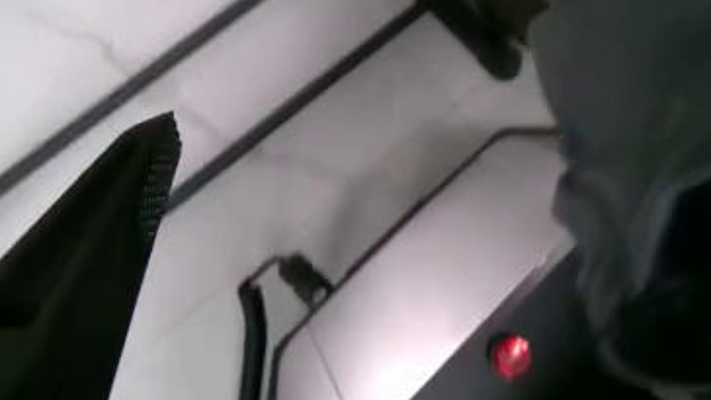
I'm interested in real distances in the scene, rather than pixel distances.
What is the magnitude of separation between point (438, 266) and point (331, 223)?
0.276m

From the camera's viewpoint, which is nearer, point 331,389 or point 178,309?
point 331,389

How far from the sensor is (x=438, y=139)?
751mm

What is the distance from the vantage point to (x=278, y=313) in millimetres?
712

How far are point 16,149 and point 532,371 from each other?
635 millimetres

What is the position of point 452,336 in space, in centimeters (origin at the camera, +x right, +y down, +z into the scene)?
(6.9, 9.7, 46.2)

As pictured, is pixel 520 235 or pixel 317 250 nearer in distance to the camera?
pixel 520 235

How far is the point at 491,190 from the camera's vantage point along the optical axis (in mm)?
476

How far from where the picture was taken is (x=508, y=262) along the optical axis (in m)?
0.468

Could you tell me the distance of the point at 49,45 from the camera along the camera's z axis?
2.583 ft

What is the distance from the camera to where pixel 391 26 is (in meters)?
0.772

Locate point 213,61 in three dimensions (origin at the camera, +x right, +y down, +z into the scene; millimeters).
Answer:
(-174, -170, 774)

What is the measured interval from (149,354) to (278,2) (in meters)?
0.440

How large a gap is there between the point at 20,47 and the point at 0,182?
174 millimetres

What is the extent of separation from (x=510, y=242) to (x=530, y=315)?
53 millimetres

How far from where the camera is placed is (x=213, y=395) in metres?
0.704

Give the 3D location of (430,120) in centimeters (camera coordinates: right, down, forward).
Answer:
(8.9, -9.6, 75.5)

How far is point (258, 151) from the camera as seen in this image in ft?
2.455

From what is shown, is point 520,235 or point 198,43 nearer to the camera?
point 520,235

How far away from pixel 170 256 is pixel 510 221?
0.415m

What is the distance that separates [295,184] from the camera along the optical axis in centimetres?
74.1
